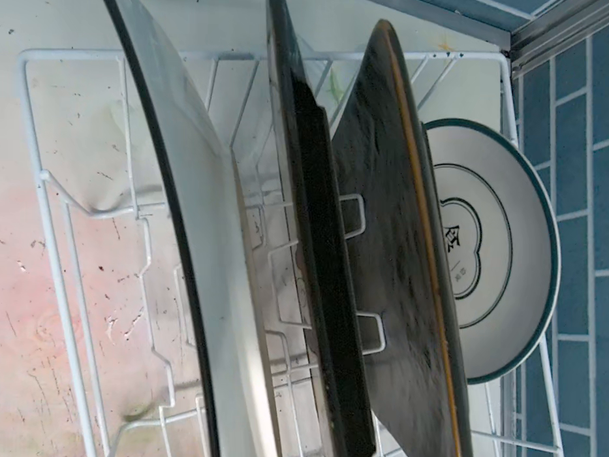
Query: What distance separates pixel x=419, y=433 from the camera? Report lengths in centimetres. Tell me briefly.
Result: Its depth is about 19.9 cm.
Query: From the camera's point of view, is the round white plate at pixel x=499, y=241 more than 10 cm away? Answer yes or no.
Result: Yes
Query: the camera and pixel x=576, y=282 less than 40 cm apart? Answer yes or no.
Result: No
